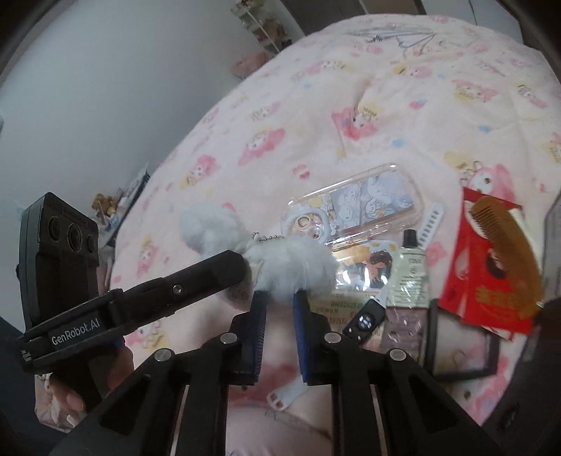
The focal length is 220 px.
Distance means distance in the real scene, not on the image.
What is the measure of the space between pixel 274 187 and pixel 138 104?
1724 mm

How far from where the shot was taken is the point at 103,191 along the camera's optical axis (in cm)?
129.5

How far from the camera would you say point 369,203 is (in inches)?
7.95

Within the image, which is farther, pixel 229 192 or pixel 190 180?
pixel 190 180

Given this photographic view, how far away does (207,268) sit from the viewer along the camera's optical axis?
0.360 feet

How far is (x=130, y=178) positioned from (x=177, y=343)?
1.680 meters

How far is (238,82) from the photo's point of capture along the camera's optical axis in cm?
156.4

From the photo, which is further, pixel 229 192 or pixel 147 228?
pixel 147 228

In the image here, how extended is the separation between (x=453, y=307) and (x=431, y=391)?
0.105 meters

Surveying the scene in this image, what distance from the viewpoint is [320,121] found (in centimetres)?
28.8

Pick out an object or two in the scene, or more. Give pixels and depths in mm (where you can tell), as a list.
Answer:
- amber comb [505, 246]
- red packet [466, 281]
- clear phone case [354, 207]
- car key [365, 317]: 166 mm
- cream tube [410, 270]: 151 mm
- black container [432, 337]: 121 mm

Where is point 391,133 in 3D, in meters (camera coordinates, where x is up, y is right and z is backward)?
(0.144, 0.154, -0.238)

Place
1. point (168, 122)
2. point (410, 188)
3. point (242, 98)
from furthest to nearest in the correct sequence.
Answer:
point (168, 122), point (242, 98), point (410, 188)

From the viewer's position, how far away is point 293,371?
0.564ft

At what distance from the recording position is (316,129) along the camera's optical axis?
28.6 centimetres

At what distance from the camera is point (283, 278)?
136mm

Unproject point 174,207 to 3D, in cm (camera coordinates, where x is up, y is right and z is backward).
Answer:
(6.6, -21.1, -40.6)

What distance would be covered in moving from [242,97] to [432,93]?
53.6cm
